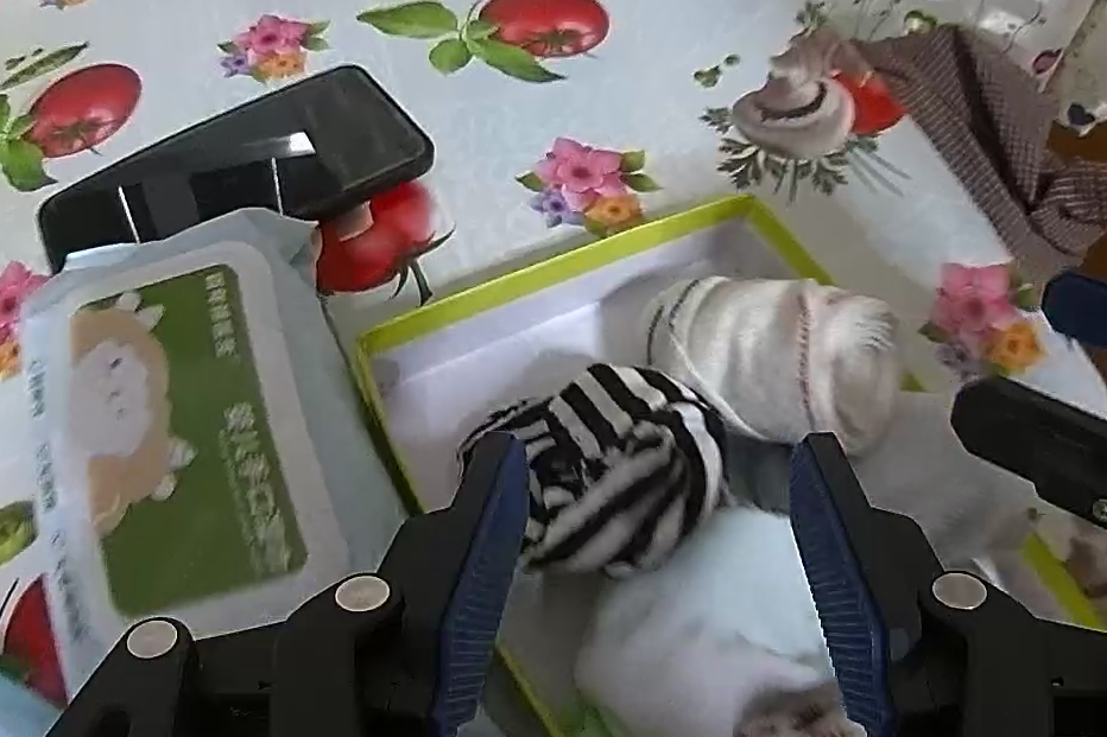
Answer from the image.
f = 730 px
distance from camera to the phone	27.3 cm
the towel @ x=785, y=357 longest visible dimension	7.3 cm
the towel @ x=785, y=357 observed depth	18.4 cm
the towel @ x=785, y=357 width estimate	4.4 cm
straight-line distance the phone @ x=323, y=143 to the towel @ x=785, y=357	20.3 cm
